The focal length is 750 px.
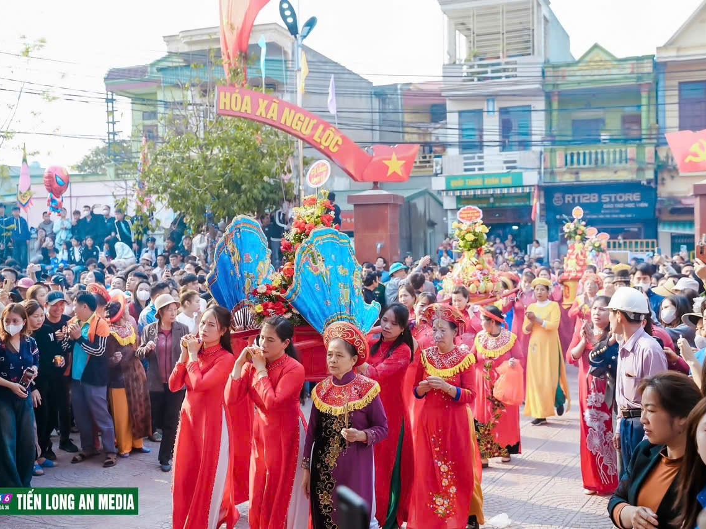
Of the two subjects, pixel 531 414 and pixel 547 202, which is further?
pixel 547 202

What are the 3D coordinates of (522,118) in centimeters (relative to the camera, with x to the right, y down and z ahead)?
(621, -536, 2740)

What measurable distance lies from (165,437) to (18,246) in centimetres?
1147

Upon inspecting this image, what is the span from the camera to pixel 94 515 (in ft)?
20.3

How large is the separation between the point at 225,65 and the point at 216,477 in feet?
41.5

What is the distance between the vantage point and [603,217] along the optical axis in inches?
1057

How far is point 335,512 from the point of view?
465cm

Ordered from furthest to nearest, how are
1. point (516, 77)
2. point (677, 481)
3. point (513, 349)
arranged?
point (516, 77), point (513, 349), point (677, 481)

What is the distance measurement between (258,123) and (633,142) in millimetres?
15327

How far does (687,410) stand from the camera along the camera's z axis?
2.99m

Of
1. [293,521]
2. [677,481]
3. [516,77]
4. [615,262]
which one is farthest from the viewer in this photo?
[516,77]

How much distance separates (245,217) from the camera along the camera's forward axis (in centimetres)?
661

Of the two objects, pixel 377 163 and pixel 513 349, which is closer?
pixel 513 349

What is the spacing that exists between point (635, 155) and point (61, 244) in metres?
18.7

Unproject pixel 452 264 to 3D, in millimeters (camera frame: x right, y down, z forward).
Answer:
(1499, 5, 11257)

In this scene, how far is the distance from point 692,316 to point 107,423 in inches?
228

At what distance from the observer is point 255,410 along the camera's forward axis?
5145 millimetres

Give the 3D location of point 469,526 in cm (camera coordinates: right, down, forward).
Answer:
(87, 194, 557)

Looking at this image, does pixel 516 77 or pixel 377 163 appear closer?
pixel 377 163

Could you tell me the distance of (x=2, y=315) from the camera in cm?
676

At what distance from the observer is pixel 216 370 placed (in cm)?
522

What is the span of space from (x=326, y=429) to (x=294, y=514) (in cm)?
71

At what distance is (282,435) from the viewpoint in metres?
4.95
